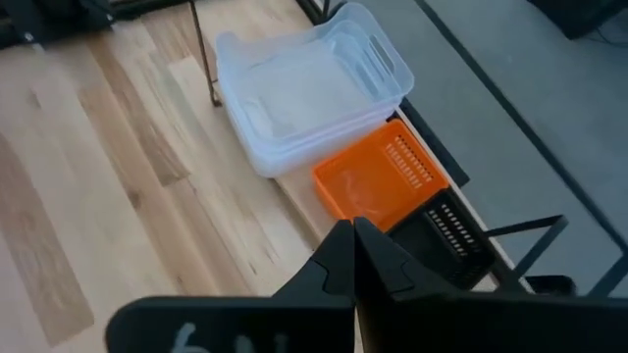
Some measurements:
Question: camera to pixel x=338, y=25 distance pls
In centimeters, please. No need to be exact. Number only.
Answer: 45

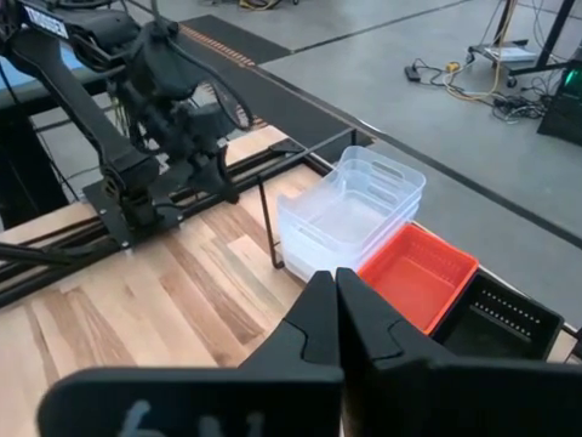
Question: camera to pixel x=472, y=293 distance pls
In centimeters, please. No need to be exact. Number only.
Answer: 54

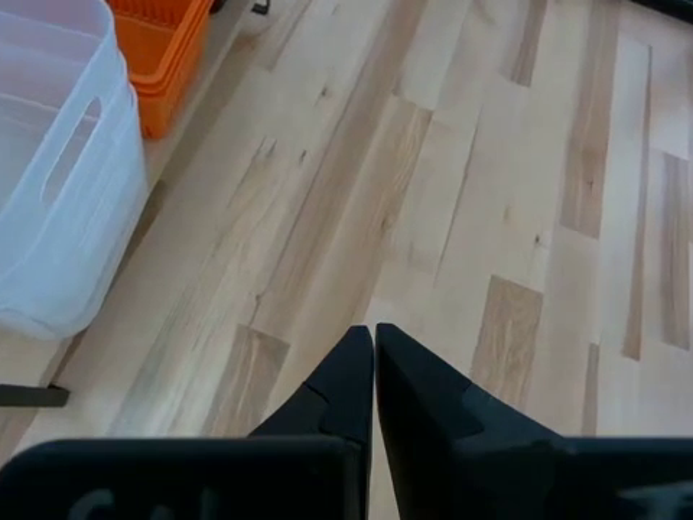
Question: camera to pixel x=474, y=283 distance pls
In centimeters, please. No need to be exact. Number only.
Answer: 38

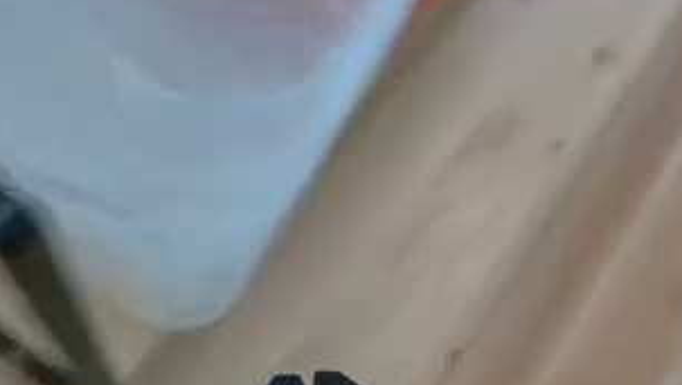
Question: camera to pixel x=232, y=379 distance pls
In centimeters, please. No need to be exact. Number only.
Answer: 28

